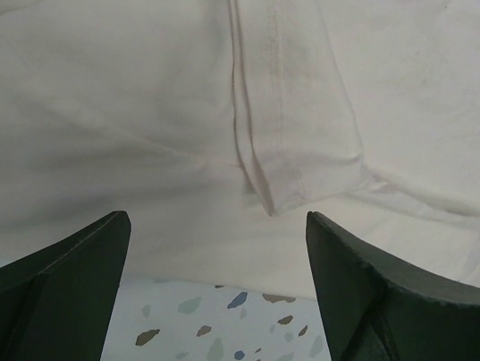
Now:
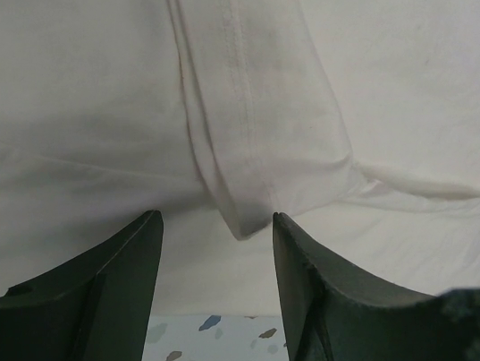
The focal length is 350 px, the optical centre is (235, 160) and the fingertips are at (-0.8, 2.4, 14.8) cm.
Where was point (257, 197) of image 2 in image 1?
[288, 179]
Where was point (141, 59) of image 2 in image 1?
[206, 65]
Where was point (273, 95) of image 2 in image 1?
[303, 98]
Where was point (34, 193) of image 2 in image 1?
[119, 165]
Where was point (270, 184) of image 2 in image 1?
[298, 169]
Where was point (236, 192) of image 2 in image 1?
[270, 176]
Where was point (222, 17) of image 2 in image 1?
[269, 36]
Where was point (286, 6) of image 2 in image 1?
[317, 30]
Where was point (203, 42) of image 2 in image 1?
[253, 54]
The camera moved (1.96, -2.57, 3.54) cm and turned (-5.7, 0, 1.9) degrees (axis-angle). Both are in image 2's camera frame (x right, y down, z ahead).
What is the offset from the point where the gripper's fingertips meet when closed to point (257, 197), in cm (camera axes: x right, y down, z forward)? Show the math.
In image 1: (288, 179)
Lens distortion: small
Corrected for the turn = (288, 179) rotated by (5.7, 0, -1.9) degrees = (288, 142)
Disparity in y = 142 - 197 = -55 px
Pixels from centre = 142 - 160 = -18 px
Depth = (focal length * move down - pixels from centre * move ahead) / disparity = (350 * (-2.57) - (-18) * 3.54) / (-55) = (-899.5 - (-63.72)) / (-55) = -835.78 / (-55) = 15.2 cm
Right of the camera = (x - centre x) * depth / focal length = (257 - 235) * 15.2 / 350 = 1.0 cm
Down from the camera = (y - centre y) * depth / focal length = (197 - 160) * 15.2 / 350 = 1.6 cm
From the fingertips = (right, down, depth) - fingertips = (1.0, 1.6, 15.2) - (-0.8, 2.4, 14.8) = (1.8, -0.8, 0.4) cm
Would the fingertips close on that exact spot? maybe
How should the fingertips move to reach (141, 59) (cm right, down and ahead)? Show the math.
In image 1: (206, 65)
Lens distortion: small
Corrected for the turn = (206, 65) rotated by (5.7, 0, -1.9) degrees = (201, 28)
Disparity in x = 201 - 141 = 60 px
Pixels from centre = 201 - 235 = -34 px
Depth = (focal length * move right - pixels from centre * move ahead) / disparity = (350 * 1.96 - (-34) * 3.54) / 60 = (686 - (-120.36)) / 60 = 806.36 / 60 = 13.4 cm
Right of the camera = (x - centre x) * depth / focal length = (141 - 235) * 13.4 / 350 = -3.6 cm
Down from the camera = (y - centre y) * depth / focal length = (59 - 160) * 13.4 / 350 = -3.9 cm
From the fingertips = (right, down, depth) - fingertips = (-3.6, -3.9, 13.4) - (-0.8, 2.4, 14.8) = (-2.8, -6.3, -1.4) cm
Would the fingertips close on that exact spot? no
